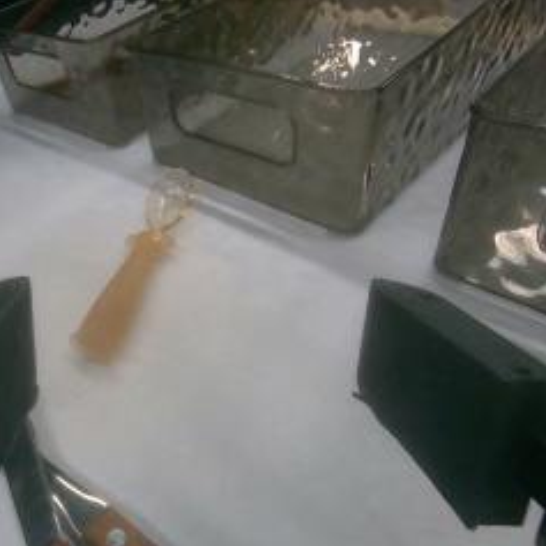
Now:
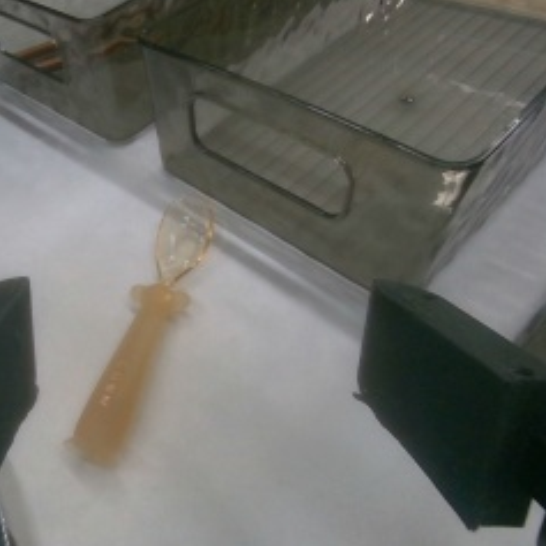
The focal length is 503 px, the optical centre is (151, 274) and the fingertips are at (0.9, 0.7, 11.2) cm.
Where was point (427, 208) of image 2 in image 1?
[353, 139]
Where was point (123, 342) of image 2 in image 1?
[119, 271]
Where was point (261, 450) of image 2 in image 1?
[236, 342]
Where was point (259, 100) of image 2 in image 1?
[222, 76]
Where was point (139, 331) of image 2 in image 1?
[131, 266]
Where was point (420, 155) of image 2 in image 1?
[339, 89]
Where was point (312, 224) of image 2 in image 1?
[272, 179]
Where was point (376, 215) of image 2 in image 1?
[317, 155]
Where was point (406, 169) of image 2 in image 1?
[332, 105]
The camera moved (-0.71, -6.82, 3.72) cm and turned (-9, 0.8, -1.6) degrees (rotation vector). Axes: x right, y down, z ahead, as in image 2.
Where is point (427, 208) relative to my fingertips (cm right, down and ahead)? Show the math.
In image 1: (353, 139)
Lens distortion: small
Without the rotation = (353, 139) rotated by (9, -0.8, 1.6) degrees = (361, 57)
Shift in y = 57 - 208 = -151 px
Pixels from centre = 57 - 274 = -217 px
Depth = (focal length × move down - pixels from centre × move ahead) / shift = (503 × (-6.82) - (-217) × 3.72) / (-151) = (-3430.46 - (-807.24)) / (-151) = -2623.22 / (-151) = 17.4 cm
Right of the camera = (x - centre x) × depth / focal length = (427 - 151) × 17.4 / 503 = 9.5 cm
Down from the camera = (y - centre y) × depth / focal length = (208 - 274) × 17.4 / 503 = -2.3 cm
Offset = (right, down, depth) - fingertips = (9.5, -2.3, 17.4) - (0.9, 0.7, 11.2) = (8.6, -3.0, 6.2) cm
Is that point where the fingertips would close? no
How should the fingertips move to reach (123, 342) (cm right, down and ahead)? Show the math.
In image 1: (119, 271)
Lens distortion: small
Without the rotation = (119, 271) rotated by (9, -0.8, 1.6) degrees = (113, 190)
Shift in y = 190 - 342 = -152 px
Pixels from centre = 190 - 274 = -84 px
Depth = (focal length × move down - pixels from centre × move ahead) / shift = (503 × (-6.82) - (-84) × 3.72) / (-152) = (-3430.46 - (-312.48)) / (-152) = -3117.98 / (-152) = 20.5 cm
Right of the camera = (x - centre x) × depth / focal length = (123 - 151) × 20.5 / 503 = -1.1 cm
Down from the camera = (y - centre y) × depth / focal length = (342 - 274) × 20.5 / 503 = 2.8 cm
Offset = (right, down, depth) - fingertips = (-1.1, 2.8, 20.5) - (0.9, 0.7, 11.2) = (-2.0, 2.1, 9.3) cm
Is that point where the fingertips would close? no
